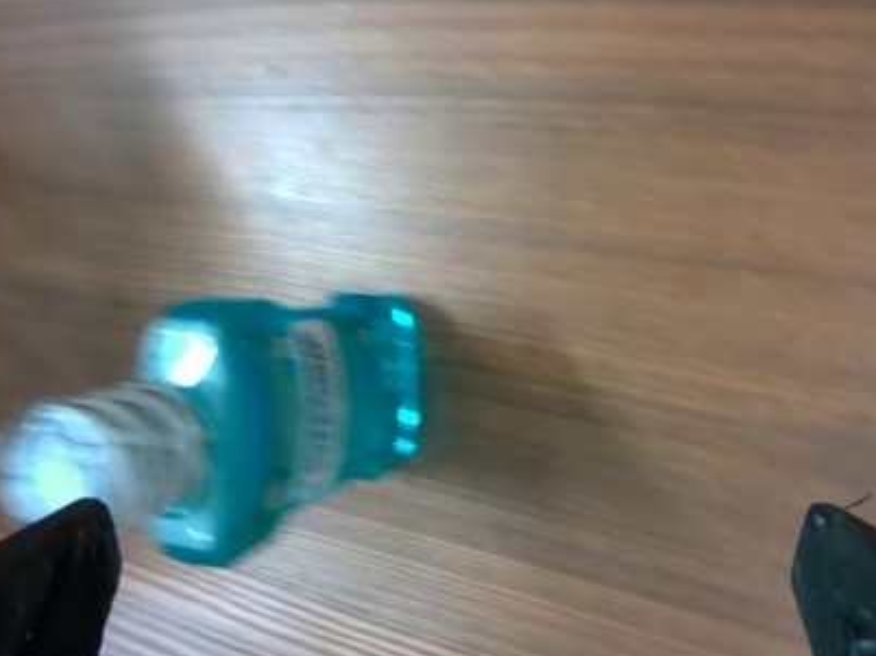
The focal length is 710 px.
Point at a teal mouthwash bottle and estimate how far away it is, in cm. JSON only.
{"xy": [266, 410], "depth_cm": 19.6}
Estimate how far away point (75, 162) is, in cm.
37.3
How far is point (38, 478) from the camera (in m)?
0.151
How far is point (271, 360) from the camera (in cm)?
20.2
